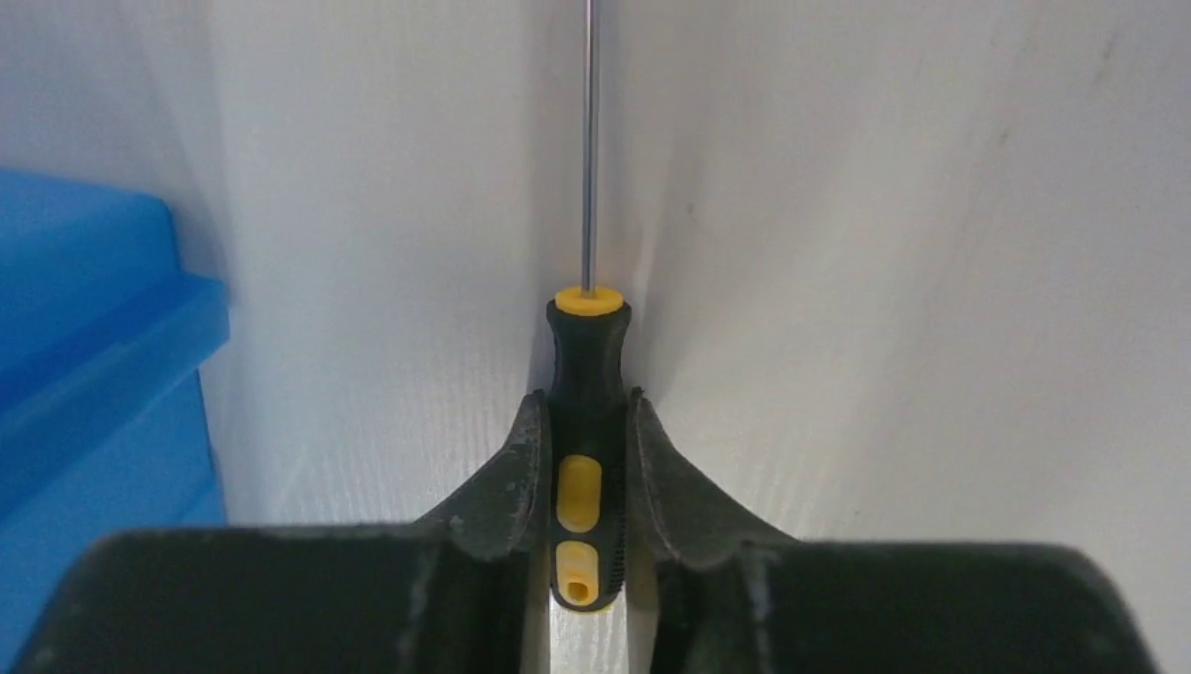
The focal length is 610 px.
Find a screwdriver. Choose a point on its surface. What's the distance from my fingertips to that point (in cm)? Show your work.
Where the fingertips would meet: pixel (594, 406), depth ≈ 14.9 cm
Screwdriver: pixel (589, 315), depth ≈ 12.5 cm
Ahead = object depth - fingertip depth = 12.5 - 14.9 = -2.4 cm
Right of the fingertips ≈ -0.1 cm
Down from the fingertips ≈ -2.1 cm
Distance = √(ahead² + right² + down²) = √((-2.4)² + (-0.1)² + (-2.1)²) = 3.2 cm
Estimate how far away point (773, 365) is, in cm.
14.8
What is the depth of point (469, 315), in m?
0.143
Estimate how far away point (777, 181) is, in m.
0.127
